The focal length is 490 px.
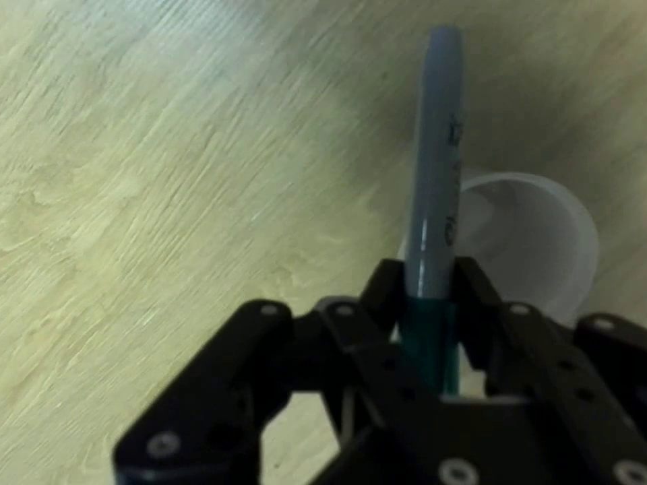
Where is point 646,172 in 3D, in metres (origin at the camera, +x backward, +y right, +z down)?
(-0.350, 0.229, -0.050)

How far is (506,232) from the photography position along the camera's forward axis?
14.58 inches

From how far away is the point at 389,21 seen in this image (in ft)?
0.982

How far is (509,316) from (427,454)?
6.3cm

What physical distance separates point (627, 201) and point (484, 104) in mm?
134

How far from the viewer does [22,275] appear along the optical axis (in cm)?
36.6

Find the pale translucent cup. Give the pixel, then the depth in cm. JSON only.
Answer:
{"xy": [534, 236], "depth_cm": 37.0}

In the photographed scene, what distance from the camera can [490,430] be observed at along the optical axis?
0.293ft

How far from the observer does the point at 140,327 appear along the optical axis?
1.277 feet

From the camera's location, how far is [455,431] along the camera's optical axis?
80 millimetres

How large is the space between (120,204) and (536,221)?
30.0 centimetres

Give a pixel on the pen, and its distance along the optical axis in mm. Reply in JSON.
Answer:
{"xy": [437, 162], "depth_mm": 152}

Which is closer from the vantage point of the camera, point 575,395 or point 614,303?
point 575,395

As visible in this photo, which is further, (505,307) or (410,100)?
(410,100)

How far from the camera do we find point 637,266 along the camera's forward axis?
383 millimetres

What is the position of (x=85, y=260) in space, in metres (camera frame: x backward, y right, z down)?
(-0.362, -0.174, 0.013)

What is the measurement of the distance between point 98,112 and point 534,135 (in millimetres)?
288

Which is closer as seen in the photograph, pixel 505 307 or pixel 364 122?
pixel 505 307

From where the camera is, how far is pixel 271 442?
103 mm
